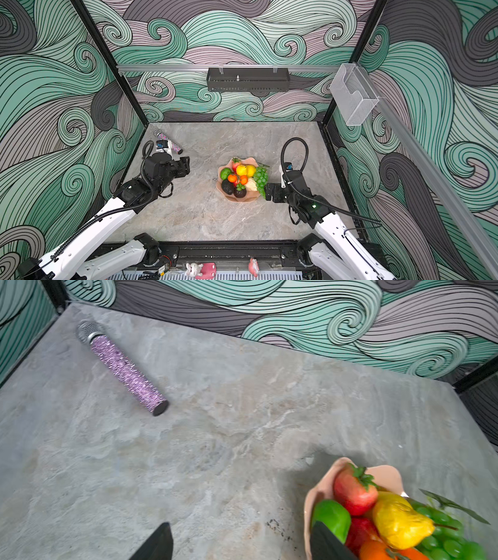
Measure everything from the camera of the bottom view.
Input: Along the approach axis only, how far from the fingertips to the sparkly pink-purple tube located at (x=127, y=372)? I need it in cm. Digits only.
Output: 30.1
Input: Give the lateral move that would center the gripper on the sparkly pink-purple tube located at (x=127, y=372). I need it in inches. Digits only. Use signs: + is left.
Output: +7.9
